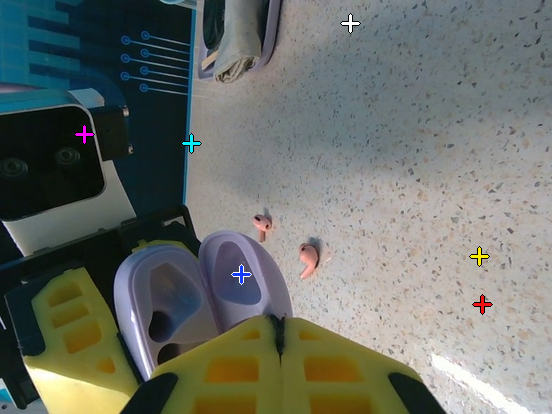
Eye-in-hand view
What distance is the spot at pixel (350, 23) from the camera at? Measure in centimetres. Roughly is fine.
~25 cm

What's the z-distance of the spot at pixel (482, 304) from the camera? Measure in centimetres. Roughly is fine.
~16 cm

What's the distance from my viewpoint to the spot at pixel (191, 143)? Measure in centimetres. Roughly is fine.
~71 cm

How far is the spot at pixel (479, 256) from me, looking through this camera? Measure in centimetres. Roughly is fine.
~16 cm

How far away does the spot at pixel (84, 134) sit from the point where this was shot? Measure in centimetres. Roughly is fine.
~13 cm

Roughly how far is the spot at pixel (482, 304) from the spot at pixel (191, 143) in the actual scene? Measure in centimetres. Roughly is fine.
~64 cm

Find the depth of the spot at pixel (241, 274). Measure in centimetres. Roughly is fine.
~11 cm

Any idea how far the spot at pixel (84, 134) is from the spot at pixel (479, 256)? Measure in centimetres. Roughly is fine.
~19 cm

